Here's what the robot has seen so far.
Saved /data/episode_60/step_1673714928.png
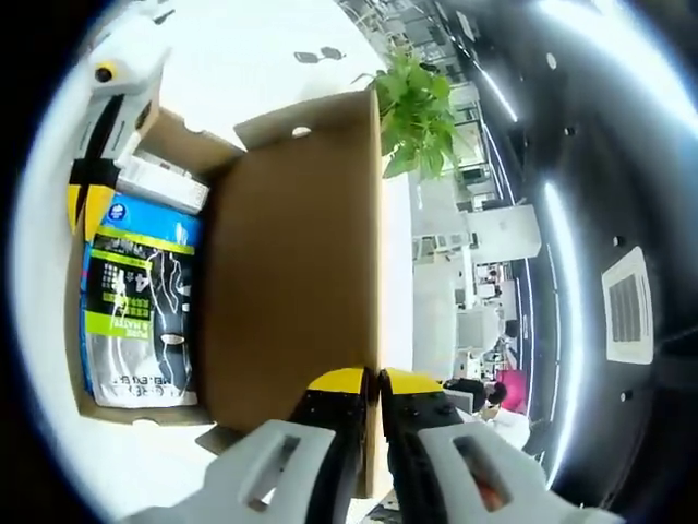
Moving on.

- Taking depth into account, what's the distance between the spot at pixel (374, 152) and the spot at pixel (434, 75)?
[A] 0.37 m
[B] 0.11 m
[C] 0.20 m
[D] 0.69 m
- [A] 0.37 m
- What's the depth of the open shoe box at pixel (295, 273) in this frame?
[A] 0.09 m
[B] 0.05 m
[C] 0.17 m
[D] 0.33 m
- [C] 0.17 m
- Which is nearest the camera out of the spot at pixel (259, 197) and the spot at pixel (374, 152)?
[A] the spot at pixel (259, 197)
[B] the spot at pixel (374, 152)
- [B] the spot at pixel (374, 152)
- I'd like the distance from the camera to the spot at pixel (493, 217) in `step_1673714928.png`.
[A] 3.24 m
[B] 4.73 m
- [B] 4.73 m
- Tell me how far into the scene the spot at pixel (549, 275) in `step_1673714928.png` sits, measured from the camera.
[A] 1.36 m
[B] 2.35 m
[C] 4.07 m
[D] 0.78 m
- [C] 4.07 m
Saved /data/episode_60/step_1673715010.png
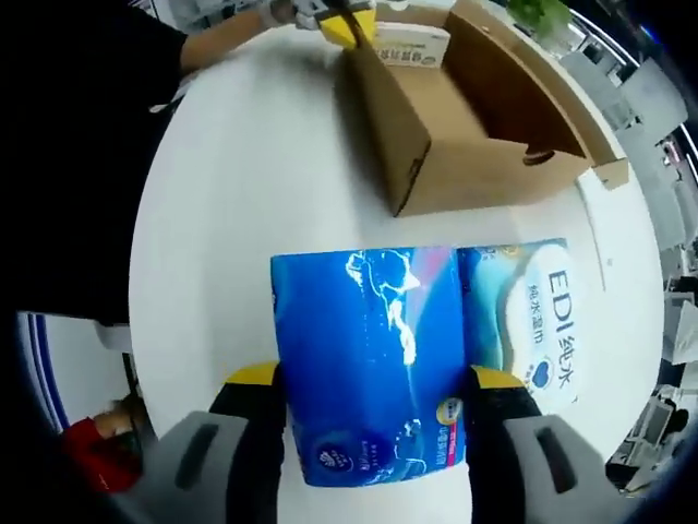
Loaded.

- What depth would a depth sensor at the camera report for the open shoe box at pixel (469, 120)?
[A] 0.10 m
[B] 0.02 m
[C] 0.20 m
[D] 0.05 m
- [C] 0.20 m
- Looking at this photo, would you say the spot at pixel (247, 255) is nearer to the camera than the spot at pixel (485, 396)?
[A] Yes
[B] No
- [B] No
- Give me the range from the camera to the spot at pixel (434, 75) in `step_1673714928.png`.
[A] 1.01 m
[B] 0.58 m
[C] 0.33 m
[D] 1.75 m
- [C] 0.33 m
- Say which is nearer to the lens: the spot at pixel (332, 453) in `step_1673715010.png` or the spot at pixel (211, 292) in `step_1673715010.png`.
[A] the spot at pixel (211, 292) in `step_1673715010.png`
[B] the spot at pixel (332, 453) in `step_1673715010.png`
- [B] the spot at pixel (332, 453) in `step_1673715010.png`
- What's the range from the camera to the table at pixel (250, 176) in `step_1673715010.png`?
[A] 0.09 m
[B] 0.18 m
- [B] 0.18 m
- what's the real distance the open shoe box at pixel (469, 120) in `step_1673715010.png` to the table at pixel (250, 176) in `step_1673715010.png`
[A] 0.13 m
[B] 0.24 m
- [B] 0.24 m
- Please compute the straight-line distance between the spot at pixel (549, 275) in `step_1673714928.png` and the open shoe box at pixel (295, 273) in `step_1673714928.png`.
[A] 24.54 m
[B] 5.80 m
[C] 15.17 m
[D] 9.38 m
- [B] 5.80 m
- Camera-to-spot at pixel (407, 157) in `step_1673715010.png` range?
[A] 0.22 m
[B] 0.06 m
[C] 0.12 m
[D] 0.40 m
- [C] 0.12 m
